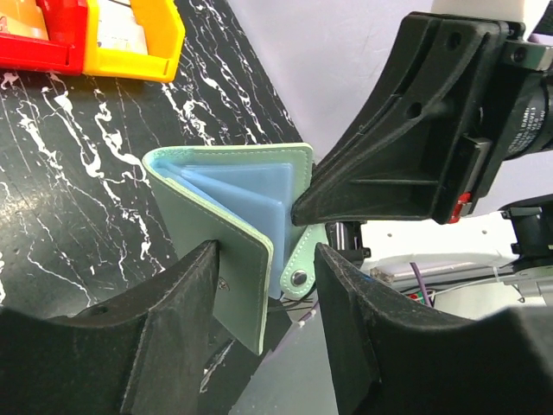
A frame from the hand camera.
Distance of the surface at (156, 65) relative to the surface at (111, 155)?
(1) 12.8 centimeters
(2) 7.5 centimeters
1
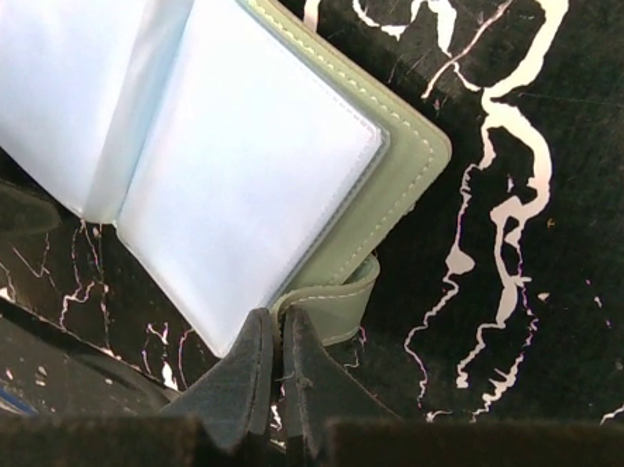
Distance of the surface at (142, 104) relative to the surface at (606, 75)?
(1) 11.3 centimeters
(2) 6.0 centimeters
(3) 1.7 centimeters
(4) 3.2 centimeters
1
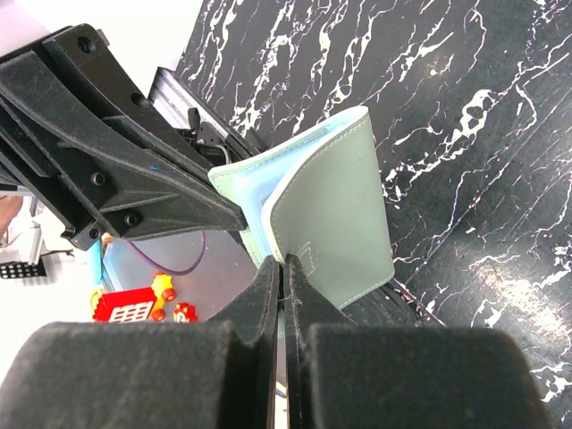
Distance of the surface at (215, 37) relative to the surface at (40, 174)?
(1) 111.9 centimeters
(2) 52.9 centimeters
2
